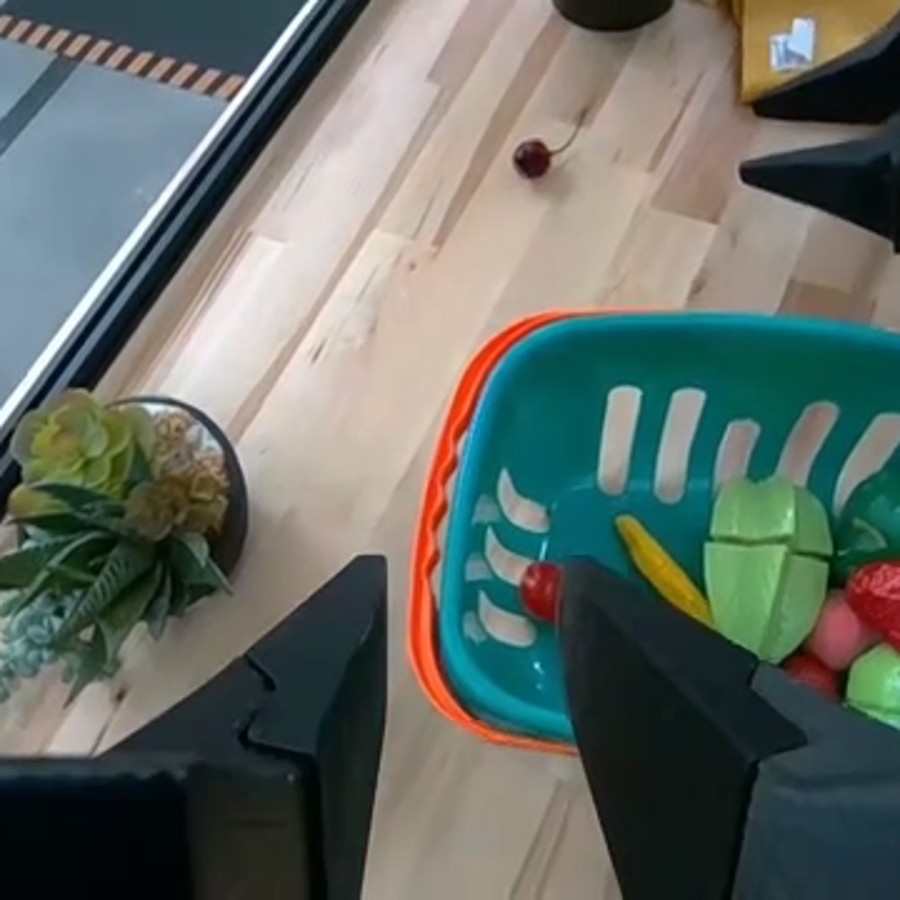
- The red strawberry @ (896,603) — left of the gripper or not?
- No
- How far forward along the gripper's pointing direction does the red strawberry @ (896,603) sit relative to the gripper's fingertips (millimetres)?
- In the pointing direction, the distance still to close between the jaws and the red strawberry @ (896,603) is 162 mm.
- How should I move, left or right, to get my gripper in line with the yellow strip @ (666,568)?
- Relative to my fingers, the yellow strip @ (666,568) is on my right.
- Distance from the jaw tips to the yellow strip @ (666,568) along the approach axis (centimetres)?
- Projected onto the approach axis, the distance from the fingertips to the yellow strip @ (666,568) comes to 22.1 cm.
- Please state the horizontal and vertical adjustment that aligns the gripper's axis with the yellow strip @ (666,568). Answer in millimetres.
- To line the gripper up with the yellow strip @ (666,568) in its own frame, it should move 100 mm right and 112 mm down.
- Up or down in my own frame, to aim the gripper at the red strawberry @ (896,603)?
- For pointing at the red strawberry @ (896,603), the required vertical shift in the gripper's own frame is down.
